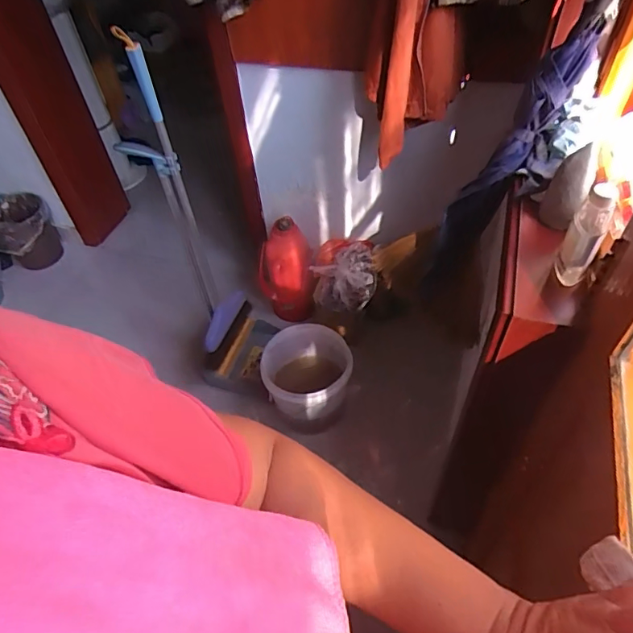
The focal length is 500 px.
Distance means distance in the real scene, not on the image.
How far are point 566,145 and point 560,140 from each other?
1.2 centimetres

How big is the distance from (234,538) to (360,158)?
1272 millimetres

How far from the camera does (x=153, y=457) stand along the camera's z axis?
0.254 metres

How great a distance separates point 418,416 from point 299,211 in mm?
773

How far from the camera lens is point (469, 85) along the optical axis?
1117 mm

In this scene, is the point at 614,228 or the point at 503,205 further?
the point at 503,205

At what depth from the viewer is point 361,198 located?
1.514 metres

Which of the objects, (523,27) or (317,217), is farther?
(317,217)

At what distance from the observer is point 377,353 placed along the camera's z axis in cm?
166.1

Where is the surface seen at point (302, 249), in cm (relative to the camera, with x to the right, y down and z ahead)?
(-4.4, -21.0, 154.3)

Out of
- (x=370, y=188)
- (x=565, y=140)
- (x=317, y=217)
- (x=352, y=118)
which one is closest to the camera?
(x=565, y=140)

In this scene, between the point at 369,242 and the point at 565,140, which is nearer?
the point at 565,140

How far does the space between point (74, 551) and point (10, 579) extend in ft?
0.080

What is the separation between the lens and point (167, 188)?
118.8 cm

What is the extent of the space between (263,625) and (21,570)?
0.121 meters

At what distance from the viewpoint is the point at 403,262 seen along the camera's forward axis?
1.257m

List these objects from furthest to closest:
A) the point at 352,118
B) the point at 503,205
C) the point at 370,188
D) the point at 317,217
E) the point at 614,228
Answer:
the point at 317,217
the point at 370,188
the point at 352,118
the point at 503,205
the point at 614,228

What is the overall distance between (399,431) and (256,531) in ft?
4.579

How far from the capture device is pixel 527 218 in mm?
814

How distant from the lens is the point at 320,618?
0.876ft

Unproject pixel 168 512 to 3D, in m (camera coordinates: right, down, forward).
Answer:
(-0.068, 0.091, 0.229)

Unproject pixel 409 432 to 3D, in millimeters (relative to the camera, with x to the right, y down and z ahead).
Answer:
(299, 371, 1592)

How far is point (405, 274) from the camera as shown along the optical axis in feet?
4.143
